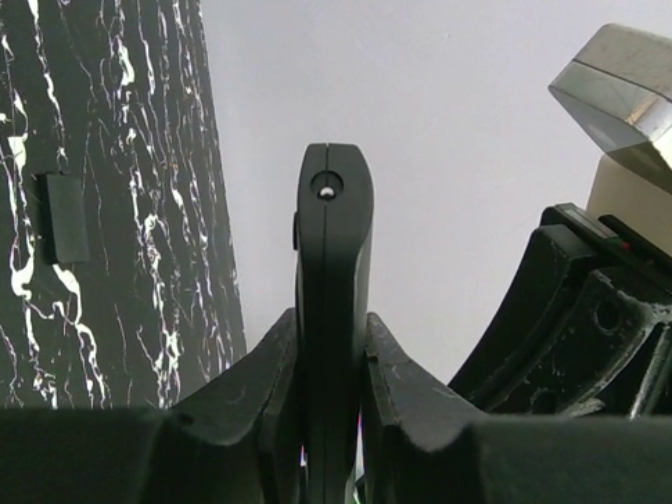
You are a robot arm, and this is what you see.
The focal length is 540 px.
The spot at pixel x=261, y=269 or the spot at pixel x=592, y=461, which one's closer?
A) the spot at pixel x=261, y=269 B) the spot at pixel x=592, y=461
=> B
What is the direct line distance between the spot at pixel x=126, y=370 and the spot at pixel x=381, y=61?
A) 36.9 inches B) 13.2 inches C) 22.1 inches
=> C
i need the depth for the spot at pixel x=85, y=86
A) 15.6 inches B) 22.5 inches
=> A
